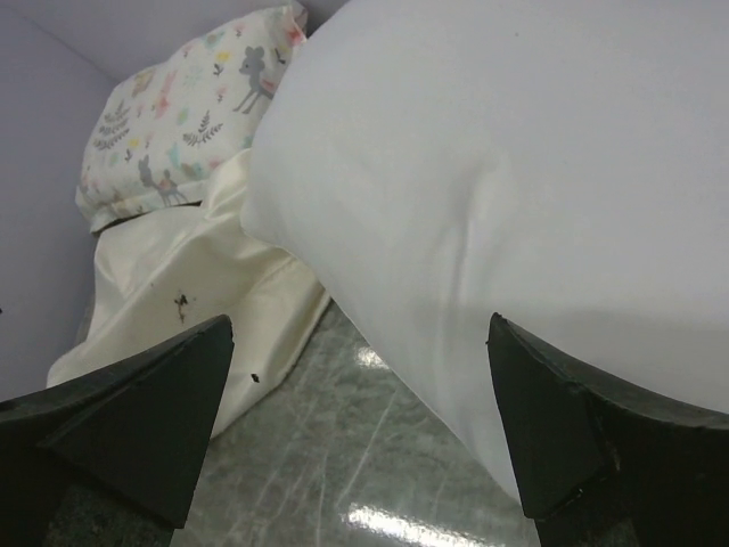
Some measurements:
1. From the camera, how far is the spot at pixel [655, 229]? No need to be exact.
6 in
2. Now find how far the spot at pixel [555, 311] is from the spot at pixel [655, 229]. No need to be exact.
2 in
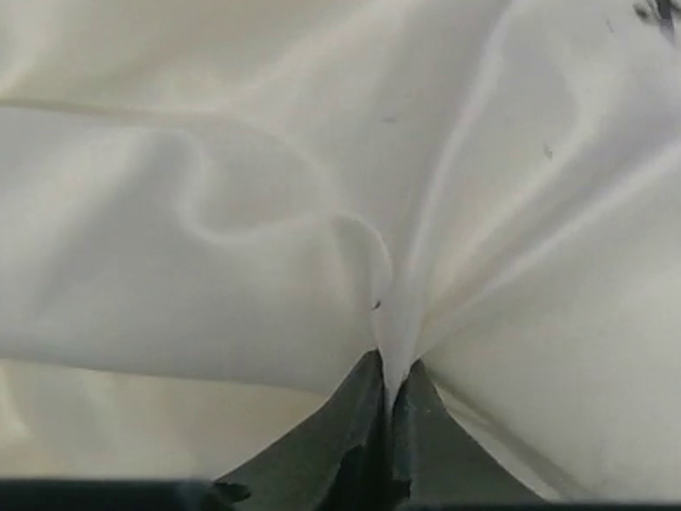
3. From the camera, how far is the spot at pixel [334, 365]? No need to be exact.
8 in
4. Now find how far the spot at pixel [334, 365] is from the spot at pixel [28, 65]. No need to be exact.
5 in
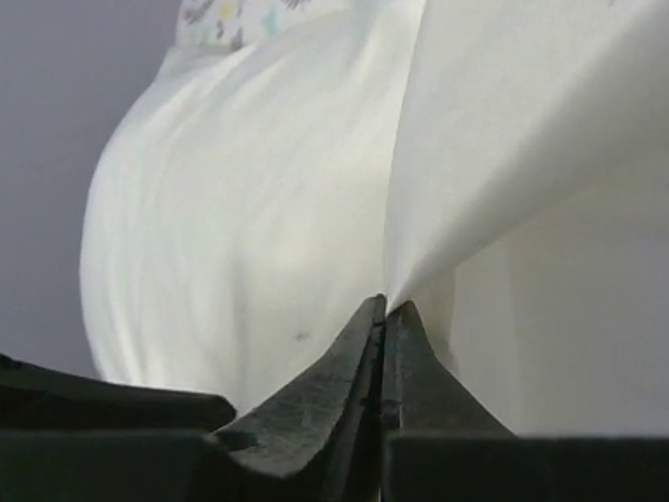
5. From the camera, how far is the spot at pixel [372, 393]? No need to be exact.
4 in
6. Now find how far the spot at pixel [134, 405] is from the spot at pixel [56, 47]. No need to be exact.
27 in
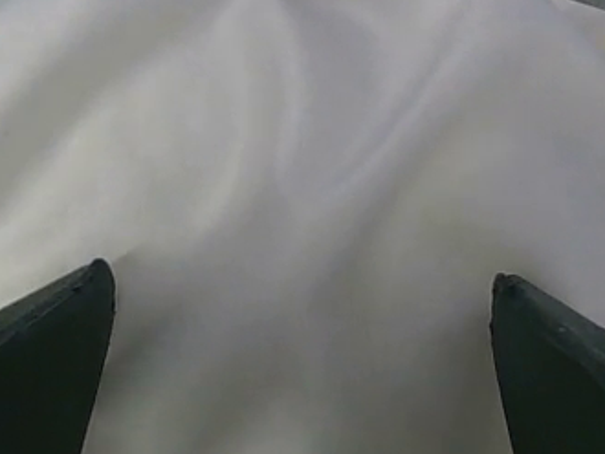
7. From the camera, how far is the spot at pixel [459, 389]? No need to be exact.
6 in
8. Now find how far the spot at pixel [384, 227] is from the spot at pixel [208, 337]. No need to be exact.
2 in
